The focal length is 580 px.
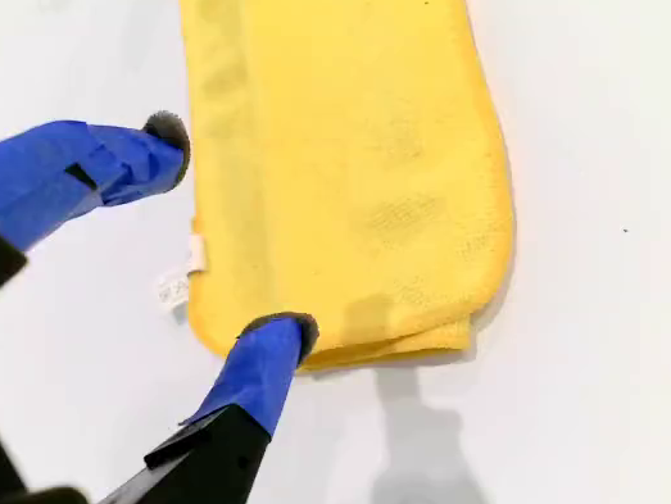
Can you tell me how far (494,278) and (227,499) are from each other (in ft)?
0.422

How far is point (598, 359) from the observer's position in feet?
0.589

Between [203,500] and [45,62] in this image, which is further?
[45,62]

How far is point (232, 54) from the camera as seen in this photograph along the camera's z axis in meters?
0.277

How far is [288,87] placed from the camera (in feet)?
0.831

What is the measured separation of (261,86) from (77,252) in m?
0.181

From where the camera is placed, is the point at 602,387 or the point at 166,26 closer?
the point at 602,387

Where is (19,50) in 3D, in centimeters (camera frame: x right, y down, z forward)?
(-25.5, -16.2, 47.3)

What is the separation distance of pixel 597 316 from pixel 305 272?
4.30 inches

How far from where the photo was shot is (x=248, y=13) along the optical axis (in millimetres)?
268

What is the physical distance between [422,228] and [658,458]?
3.97 inches

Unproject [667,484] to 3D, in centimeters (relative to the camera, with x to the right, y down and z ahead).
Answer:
(9.4, 6.6, 16.3)

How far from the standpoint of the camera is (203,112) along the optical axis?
29.4 centimetres

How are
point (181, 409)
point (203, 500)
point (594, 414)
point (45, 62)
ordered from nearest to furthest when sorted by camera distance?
point (203, 500), point (594, 414), point (181, 409), point (45, 62)

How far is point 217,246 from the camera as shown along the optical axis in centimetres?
27.3

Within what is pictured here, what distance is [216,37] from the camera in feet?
0.943

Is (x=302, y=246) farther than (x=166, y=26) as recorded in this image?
No

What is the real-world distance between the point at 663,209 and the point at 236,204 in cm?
17.2

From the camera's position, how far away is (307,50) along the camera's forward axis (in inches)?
9.83

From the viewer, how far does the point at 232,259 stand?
0.867 ft

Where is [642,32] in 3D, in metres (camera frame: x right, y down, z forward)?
(0.098, -0.070, 0.187)

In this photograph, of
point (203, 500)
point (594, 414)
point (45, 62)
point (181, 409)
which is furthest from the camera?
point (45, 62)

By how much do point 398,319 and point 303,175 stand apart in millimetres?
77
